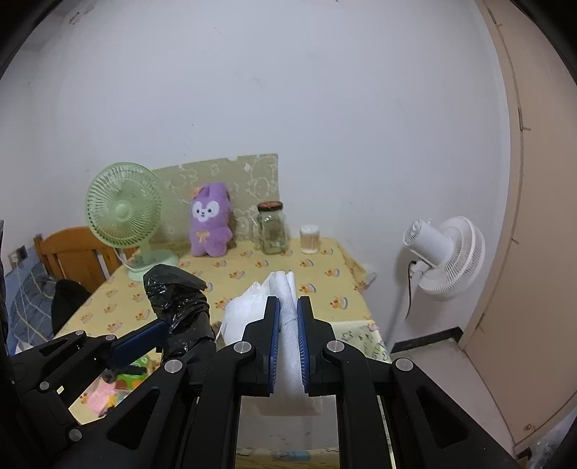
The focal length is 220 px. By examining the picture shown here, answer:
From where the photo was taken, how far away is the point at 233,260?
0.61 metres

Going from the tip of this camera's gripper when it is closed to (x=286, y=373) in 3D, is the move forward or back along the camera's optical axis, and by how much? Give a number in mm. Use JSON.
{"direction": "back", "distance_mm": 18}

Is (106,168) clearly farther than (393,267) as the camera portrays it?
No

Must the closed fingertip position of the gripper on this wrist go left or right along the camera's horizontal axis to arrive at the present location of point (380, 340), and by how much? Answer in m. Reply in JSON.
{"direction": "right", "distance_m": 0.099}

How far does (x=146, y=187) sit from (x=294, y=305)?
1.608ft

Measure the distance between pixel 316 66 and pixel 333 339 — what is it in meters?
0.73

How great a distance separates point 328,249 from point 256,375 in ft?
1.96

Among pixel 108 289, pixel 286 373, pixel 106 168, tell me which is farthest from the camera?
pixel 108 289

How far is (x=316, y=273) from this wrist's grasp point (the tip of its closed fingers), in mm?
408

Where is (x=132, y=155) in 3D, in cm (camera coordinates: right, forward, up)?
(-54.6, 60.0, 32.6)

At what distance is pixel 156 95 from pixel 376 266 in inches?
39.49

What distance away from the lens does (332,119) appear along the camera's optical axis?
58.3 cm

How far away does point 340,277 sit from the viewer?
19.90 inches

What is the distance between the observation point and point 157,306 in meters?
0.14

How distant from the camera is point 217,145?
0.61 m

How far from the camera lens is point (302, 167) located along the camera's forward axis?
25.52 inches

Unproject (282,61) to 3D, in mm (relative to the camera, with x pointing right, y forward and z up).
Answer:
(-12, 499, 566)

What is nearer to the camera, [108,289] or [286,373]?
[286,373]

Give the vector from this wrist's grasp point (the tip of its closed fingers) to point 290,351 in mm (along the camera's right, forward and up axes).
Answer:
(1, -17, -20)

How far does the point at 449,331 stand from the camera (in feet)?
3.29

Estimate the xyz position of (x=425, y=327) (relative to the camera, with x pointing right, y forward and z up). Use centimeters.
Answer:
(74.2, 96.6, -42.8)

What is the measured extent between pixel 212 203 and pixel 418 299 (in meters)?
0.94

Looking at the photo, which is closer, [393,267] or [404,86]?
[404,86]

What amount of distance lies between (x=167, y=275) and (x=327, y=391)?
0.15 metres

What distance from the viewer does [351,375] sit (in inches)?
2.45

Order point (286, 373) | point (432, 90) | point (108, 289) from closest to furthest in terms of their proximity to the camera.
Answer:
1. point (286, 373)
2. point (108, 289)
3. point (432, 90)

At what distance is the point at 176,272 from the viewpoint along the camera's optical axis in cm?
16.8
